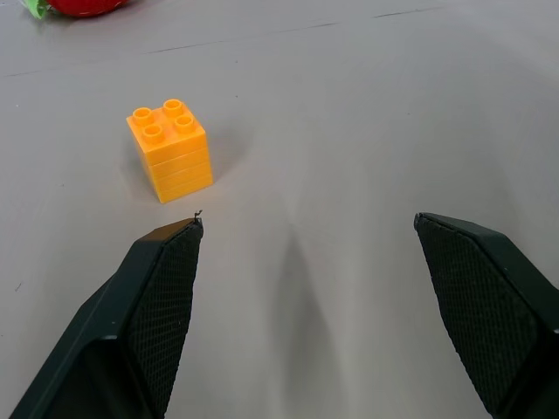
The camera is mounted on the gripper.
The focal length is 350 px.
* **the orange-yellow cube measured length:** 0.048 m
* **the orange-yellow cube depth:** 0.171 m
